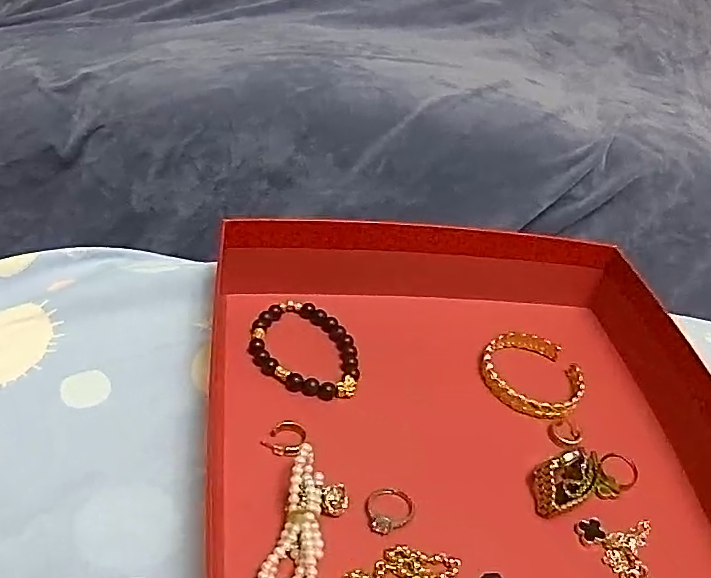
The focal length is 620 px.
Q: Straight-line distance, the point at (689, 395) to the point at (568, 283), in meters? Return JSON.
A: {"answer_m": 0.114}
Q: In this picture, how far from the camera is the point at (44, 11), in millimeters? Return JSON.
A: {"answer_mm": 963}
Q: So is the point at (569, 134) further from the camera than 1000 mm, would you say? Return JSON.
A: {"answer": false}
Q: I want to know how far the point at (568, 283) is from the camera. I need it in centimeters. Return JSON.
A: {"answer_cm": 38.1}
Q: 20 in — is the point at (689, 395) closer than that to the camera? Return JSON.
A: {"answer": true}
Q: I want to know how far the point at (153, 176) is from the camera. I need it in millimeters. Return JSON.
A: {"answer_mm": 757}
